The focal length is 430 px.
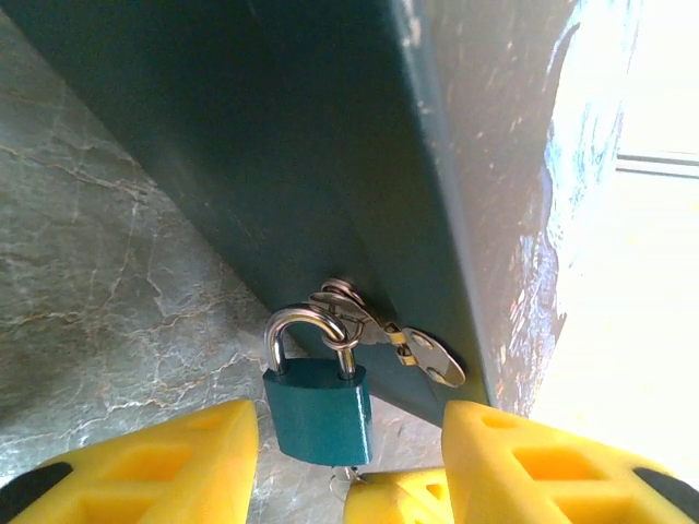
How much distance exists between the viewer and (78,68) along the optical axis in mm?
72

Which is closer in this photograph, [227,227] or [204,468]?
[204,468]

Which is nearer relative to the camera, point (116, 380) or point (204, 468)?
point (204, 468)

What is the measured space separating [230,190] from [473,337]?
5.1cm

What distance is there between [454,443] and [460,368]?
15 millimetres

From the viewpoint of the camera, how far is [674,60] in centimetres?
51.8

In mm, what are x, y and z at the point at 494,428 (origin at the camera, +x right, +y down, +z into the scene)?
(27, 30, 77)

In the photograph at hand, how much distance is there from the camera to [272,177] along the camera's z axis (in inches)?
2.62

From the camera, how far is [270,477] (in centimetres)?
16.2

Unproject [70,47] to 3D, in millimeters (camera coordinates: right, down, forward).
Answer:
(-44, -34, 68)

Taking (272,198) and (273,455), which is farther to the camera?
(273,455)

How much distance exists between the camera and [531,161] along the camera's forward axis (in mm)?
70

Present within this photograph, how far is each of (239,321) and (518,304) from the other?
0.08 meters

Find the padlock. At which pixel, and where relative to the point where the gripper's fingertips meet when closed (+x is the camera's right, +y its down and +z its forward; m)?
(319, 409), offset (-0.007, 0.000, 0.006)

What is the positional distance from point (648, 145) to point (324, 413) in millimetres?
767

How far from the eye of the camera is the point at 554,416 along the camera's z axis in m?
0.61

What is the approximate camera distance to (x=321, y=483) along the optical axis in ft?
0.65

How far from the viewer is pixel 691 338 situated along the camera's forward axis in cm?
57.4
